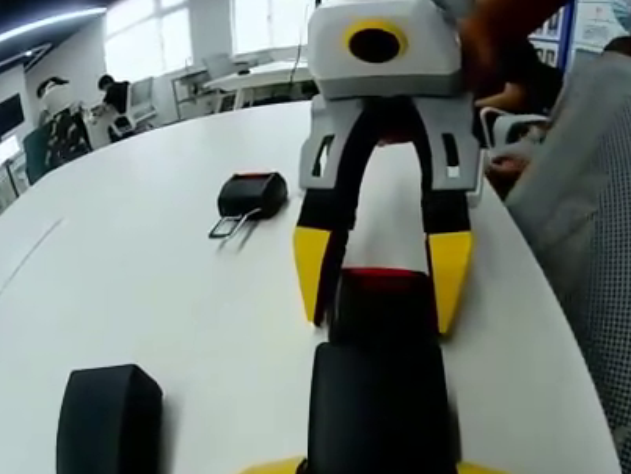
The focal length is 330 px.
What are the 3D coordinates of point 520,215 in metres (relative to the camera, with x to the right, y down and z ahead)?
(0.181, -0.027, 0.259)

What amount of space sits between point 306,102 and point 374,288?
1.954 feet

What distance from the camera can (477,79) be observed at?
6.91 inches

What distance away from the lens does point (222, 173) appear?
0.369 metres

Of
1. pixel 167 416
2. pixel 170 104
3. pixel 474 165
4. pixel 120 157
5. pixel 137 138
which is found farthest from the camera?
pixel 170 104

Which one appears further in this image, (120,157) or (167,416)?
(120,157)

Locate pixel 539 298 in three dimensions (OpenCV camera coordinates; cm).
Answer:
(13.7, 3.3, 16.9)

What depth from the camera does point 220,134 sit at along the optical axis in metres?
0.528

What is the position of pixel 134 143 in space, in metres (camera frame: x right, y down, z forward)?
(-0.401, -0.222, 0.639)

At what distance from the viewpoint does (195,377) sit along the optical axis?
0.152m

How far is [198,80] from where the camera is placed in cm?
399.5

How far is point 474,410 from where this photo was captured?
120mm

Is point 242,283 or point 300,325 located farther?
point 242,283

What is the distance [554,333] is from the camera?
0.146 metres

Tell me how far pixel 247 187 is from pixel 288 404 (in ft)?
0.599

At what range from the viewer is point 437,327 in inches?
5.77

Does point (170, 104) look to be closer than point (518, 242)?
No

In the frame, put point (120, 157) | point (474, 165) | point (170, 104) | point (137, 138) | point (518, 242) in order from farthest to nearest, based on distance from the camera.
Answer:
point (170, 104) → point (137, 138) → point (120, 157) → point (518, 242) → point (474, 165)

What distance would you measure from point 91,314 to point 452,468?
0.246 meters

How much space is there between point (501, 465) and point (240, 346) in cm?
14.0

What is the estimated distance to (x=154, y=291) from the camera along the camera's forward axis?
213 mm

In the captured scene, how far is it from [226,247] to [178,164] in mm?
258

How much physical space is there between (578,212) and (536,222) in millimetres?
48
